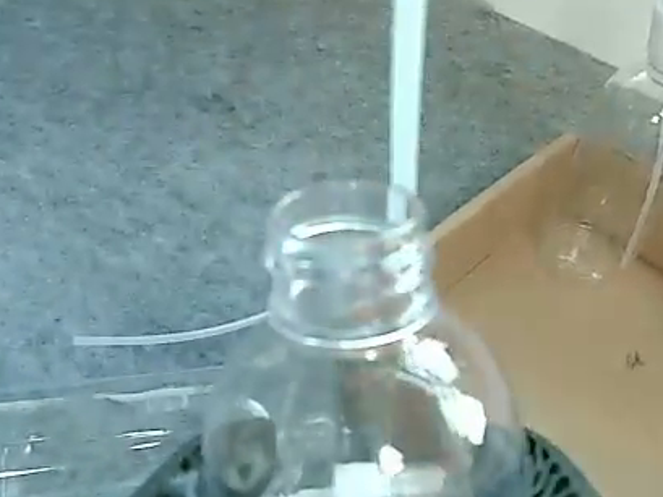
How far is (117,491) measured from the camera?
0.779ft

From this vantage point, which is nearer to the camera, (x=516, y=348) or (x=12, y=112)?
(x=516, y=348)

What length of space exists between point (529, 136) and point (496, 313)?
0.420 feet

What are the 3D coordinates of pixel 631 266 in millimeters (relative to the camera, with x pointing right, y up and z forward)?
(136, -8, 322)

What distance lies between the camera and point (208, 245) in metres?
0.315

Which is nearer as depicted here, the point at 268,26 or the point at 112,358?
the point at 112,358

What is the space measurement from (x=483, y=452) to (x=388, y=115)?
0.304 meters

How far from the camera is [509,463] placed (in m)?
0.101

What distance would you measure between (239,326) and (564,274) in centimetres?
14.3

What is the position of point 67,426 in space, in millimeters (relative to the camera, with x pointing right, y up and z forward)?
(-89, -60, 253)

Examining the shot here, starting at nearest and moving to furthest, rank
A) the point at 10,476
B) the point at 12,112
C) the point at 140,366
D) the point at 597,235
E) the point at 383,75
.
the point at 10,476 < the point at 140,366 < the point at 597,235 < the point at 12,112 < the point at 383,75

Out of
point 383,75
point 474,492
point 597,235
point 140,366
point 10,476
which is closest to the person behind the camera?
point 474,492

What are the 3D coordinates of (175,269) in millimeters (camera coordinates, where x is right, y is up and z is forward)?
(-63, -9, 304)

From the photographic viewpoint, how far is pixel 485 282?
1.014 ft

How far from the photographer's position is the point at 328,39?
1.413 feet

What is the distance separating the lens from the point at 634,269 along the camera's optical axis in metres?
0.321

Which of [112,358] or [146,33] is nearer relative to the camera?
[112,358]

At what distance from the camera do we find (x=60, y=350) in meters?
0.274

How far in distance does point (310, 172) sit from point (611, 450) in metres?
0.184

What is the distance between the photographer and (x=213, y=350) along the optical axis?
0.913 feet

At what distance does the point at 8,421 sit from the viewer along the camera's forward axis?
0.254 metres

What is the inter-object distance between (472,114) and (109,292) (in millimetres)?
211

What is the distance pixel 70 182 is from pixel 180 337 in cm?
9.9
